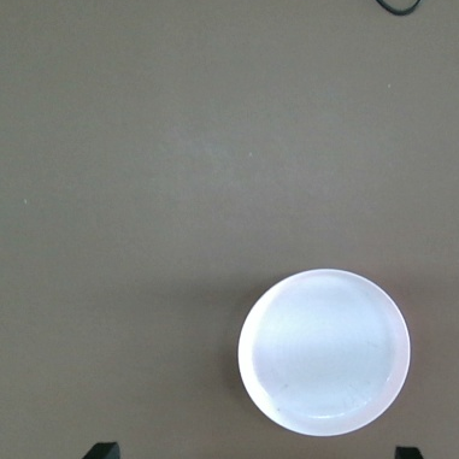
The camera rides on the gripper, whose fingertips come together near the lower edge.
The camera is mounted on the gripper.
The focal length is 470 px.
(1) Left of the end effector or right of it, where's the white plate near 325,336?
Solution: I'm going with right.
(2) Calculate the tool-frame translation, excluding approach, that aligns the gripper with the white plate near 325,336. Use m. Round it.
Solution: It's 0.05 m to the right and 0.04 m down in the gripper's frame.
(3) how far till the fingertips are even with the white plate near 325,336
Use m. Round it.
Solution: The white plate near 325,336 is 0.35 m ahead.
